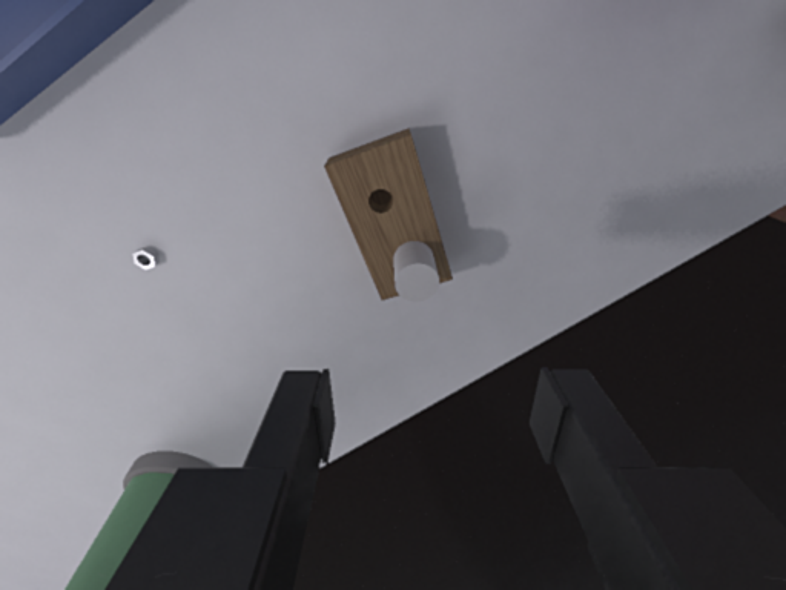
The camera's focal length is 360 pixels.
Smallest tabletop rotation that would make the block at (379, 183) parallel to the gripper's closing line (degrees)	72
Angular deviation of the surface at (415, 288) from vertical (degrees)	90
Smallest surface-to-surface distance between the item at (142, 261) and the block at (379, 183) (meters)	0.136
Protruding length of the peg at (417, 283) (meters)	0.030
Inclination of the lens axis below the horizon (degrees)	57
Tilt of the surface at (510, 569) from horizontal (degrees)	90
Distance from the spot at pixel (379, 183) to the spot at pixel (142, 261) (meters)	0.174
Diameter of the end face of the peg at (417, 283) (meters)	0.025
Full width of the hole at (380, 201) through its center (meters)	0.015
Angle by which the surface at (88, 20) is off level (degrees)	90
